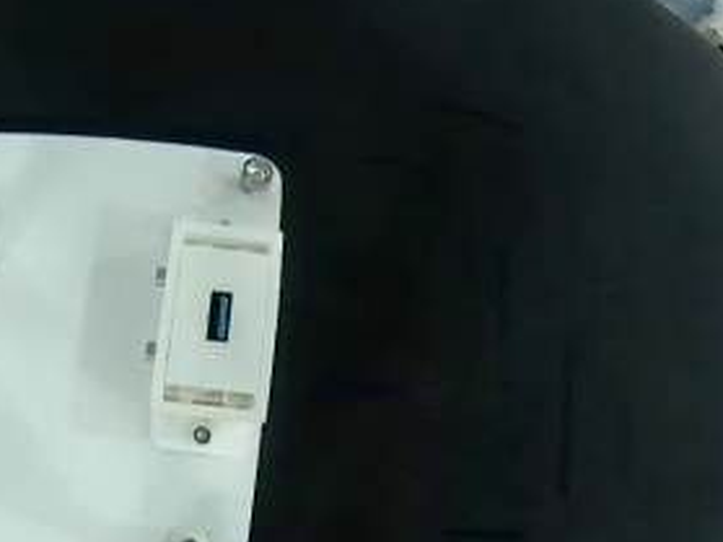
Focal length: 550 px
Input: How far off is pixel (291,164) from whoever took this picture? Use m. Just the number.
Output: 0.183
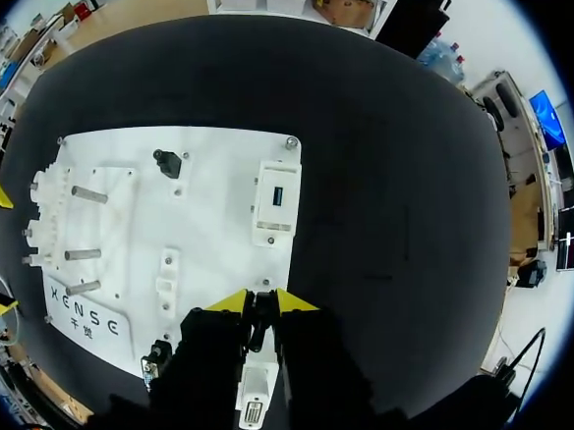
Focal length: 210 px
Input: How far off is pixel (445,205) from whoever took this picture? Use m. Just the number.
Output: 0.195
